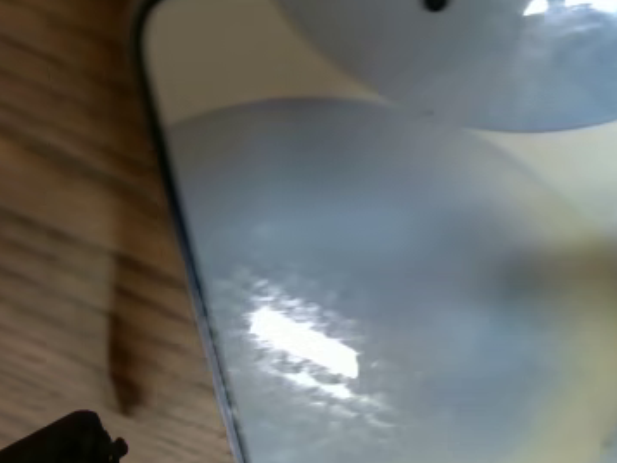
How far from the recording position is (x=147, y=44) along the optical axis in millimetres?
74

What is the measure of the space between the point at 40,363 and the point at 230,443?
0.119 ft

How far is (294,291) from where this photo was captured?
8.8cm

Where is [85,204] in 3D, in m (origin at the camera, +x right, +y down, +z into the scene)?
(-0.033, -0.004, 0.090)

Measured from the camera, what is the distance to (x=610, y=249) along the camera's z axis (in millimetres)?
81

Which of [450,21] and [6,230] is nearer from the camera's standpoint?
[450,21]

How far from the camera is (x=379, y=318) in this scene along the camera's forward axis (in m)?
0.089

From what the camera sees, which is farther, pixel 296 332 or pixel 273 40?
pixel 296 332

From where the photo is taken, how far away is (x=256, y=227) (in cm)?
8.4

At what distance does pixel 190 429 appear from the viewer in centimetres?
10.9

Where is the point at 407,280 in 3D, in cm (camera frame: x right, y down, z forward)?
(1.5, 0.8, 8.5)

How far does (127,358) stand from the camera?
10.2 cm

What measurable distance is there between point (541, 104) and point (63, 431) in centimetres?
8.5

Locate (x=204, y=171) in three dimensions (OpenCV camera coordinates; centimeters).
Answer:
(-1.4, -0.8, 8.1)

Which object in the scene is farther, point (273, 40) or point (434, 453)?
point (434, 453)

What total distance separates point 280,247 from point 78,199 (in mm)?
32

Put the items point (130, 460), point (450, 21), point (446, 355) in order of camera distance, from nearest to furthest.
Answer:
point (450, 21) → point (446, 355) → point (130, 460)

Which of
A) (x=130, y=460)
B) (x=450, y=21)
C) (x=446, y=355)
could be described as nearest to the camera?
(x=450, y=21)

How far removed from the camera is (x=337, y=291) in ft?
0.287

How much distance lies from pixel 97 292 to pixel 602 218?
8.1 cm

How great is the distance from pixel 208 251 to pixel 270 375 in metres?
0.025

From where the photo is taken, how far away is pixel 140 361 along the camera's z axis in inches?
4.03
